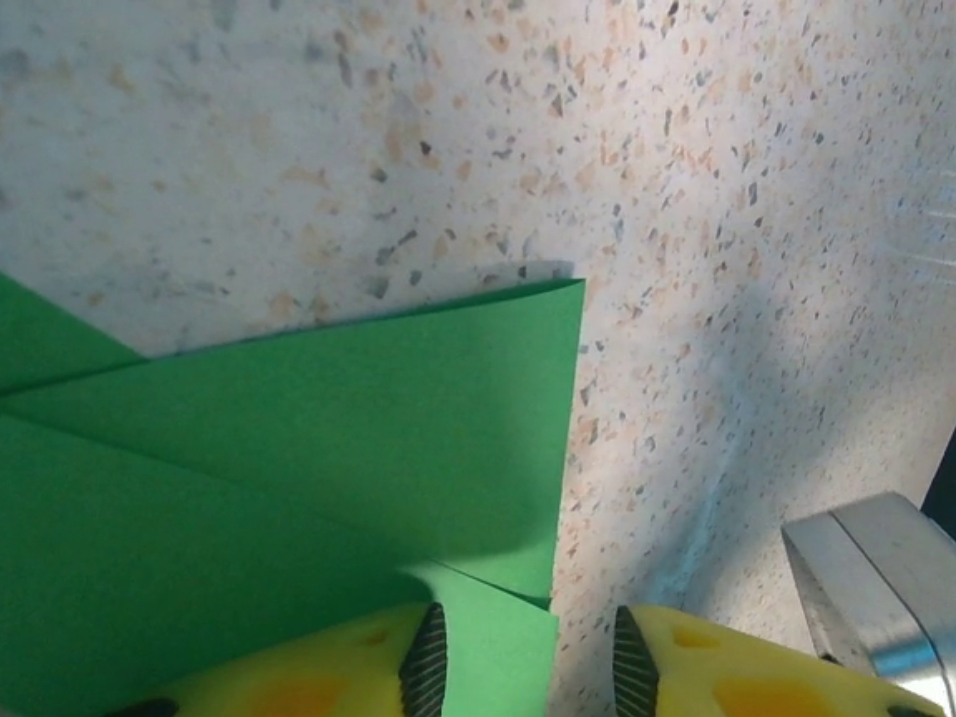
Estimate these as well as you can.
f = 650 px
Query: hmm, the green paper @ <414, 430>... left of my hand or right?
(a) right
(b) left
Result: b
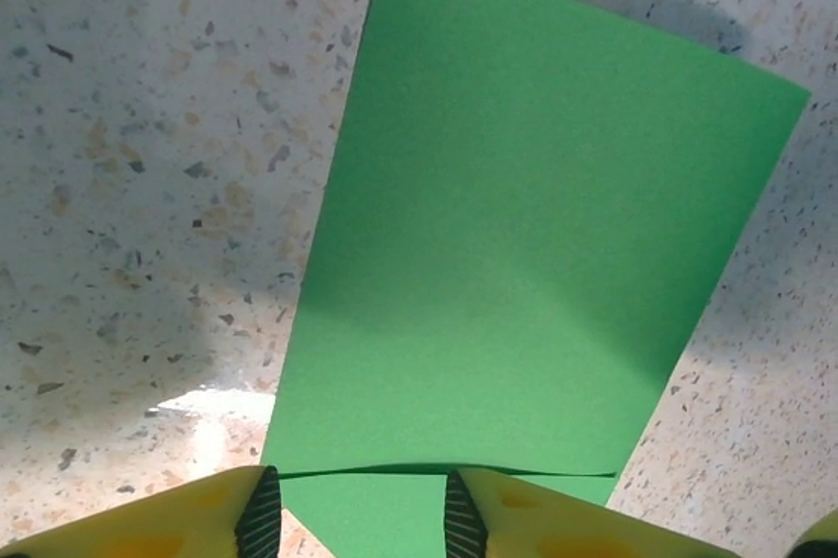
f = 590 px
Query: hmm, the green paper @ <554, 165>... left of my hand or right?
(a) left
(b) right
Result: b
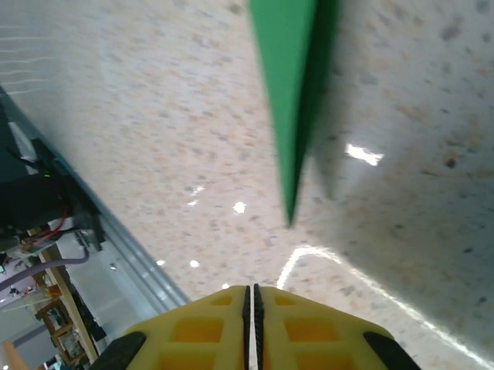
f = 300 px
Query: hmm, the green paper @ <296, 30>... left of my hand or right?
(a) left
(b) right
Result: b
